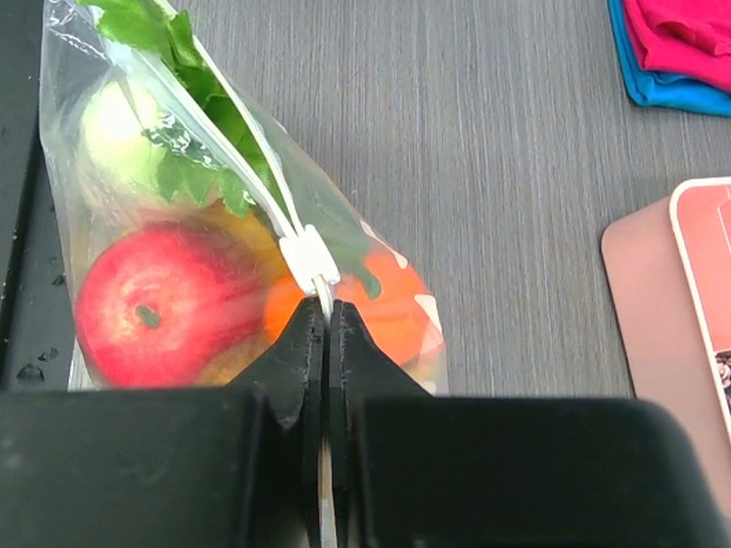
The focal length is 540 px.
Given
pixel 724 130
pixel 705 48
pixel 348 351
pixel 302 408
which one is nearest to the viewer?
pixel 302 408

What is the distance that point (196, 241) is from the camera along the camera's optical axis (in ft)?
0.621

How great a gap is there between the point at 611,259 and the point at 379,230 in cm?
19.1

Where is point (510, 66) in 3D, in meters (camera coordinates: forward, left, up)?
(0.457, -0.123, 0.177)

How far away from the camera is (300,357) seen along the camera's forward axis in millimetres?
101

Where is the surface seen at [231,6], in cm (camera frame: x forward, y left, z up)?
(39.0, 10.0, 20.1)

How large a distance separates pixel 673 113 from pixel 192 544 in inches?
22.88

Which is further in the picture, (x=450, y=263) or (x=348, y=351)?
(x=450, y=263)

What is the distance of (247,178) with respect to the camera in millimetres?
132

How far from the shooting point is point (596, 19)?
1.632 ft

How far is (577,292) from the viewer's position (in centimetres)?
43.4

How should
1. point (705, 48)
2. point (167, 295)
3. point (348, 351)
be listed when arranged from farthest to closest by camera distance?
point (705, 48)
point (167, 295)
point (348, 351)

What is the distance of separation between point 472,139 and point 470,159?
1.7 centimetres

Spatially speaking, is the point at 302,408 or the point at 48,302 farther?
the point at 48,302

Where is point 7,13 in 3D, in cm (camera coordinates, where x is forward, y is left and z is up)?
(33.8, 23.9, 17.4)

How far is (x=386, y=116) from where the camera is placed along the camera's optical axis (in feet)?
1.351

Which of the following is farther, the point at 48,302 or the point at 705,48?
the point at 705,48

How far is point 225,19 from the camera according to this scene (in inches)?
15.21

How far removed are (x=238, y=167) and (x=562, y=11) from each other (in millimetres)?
464

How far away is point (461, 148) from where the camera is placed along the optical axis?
427mm

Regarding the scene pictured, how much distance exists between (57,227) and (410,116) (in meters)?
0.265

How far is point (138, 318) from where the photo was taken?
190mm

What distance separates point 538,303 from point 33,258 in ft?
1.174
